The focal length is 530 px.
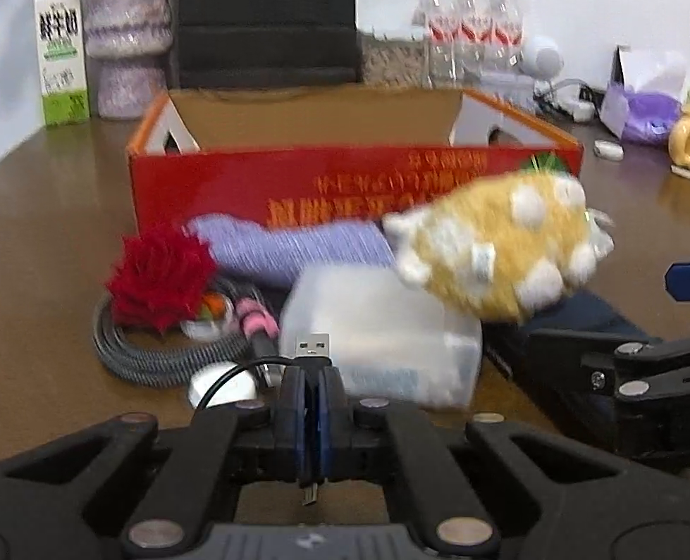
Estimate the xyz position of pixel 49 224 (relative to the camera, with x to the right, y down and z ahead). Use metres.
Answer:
(-0.241, -0.043, 0.382)

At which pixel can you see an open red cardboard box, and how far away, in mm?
(352, 181), 341 mm

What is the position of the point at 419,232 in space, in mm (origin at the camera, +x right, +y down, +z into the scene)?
(29, -18, 203)

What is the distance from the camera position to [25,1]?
2.176ft

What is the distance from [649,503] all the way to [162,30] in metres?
0.775

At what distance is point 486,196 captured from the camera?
7.58 inches

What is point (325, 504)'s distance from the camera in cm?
18.5

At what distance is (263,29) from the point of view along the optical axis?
2.225 ft

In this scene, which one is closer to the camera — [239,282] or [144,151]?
[239,282]

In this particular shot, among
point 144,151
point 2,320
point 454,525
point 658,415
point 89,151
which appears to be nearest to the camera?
point 454,525

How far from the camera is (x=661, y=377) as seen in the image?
0.110 meters

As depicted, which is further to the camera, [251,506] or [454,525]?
[251,506]

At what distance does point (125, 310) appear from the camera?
250 mm

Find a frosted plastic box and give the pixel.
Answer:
(380, 339)

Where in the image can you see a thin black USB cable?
[310, 357]

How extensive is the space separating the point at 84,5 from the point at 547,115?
2.469 feet

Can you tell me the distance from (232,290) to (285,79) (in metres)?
0.530

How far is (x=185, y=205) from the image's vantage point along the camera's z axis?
0.327 m

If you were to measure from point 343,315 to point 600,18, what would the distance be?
0.955 metres

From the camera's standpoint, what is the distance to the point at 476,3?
0.788 m
